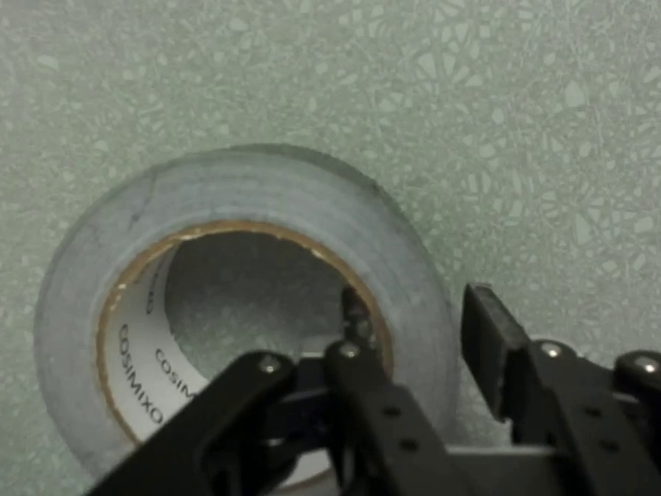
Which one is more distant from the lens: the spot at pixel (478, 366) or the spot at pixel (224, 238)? The spot at pixel (224, 238)
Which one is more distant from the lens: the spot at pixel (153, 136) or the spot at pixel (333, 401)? The spot at pixel (153, 136)
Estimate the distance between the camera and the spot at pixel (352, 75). About 17.9 centimeters
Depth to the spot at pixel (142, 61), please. About 18.0 centimeters
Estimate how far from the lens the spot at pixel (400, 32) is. About 17.5 centimeters
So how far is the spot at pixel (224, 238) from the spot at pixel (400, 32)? About 8.9 centimeters
